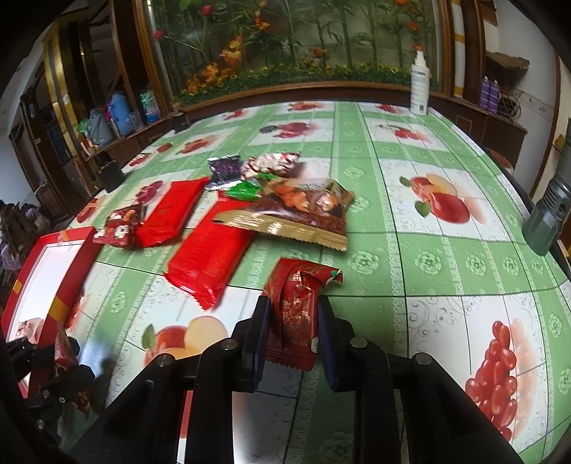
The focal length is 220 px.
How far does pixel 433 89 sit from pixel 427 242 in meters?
1.32

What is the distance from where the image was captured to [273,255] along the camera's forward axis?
6.66 inches

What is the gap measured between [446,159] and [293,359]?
12.92 inches

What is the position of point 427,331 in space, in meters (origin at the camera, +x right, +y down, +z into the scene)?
(0.085, 0.053, 0.110)

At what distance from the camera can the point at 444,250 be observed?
0.482ft

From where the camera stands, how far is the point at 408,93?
849 mm

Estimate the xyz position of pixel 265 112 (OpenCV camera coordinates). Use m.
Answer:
(-0.066, -0.341, 0.485)

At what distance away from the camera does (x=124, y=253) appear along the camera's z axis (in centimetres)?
19.9

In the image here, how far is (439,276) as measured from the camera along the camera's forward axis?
13.3 cm

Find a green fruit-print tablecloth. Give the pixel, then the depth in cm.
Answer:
(428, 257), 14.6 cm

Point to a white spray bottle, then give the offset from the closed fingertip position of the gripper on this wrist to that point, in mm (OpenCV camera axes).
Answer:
[418, 86], offset (298, -411, 218)

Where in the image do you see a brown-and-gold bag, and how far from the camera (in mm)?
(300, 211), 139 mm

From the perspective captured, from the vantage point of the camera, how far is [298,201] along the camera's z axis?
0.14 m

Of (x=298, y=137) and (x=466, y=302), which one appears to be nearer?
(x=466, y=302)

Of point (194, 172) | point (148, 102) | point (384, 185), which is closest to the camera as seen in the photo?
point (384, 185)

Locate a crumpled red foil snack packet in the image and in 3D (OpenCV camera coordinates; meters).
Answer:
[298,303], at (0.004, 0.030, 0.111)

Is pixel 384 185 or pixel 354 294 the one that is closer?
pixel 354 294

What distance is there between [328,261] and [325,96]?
3.818 ft

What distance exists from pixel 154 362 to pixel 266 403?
69 mm

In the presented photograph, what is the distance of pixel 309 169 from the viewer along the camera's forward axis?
248mm

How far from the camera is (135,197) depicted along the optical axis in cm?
28.9
